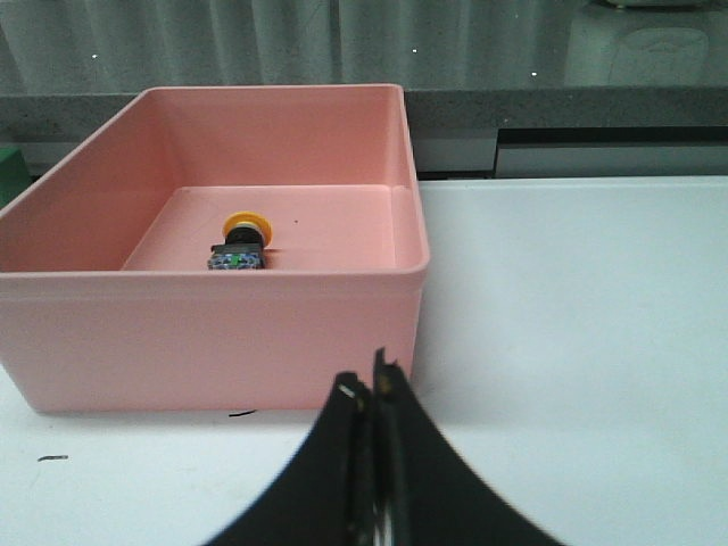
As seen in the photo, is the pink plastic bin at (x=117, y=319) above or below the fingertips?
above
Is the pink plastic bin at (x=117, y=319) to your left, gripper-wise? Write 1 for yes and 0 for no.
1
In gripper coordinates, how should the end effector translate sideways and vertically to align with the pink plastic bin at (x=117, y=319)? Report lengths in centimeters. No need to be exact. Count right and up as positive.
[-12, -5]
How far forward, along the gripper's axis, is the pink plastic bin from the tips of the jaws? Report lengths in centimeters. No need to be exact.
15
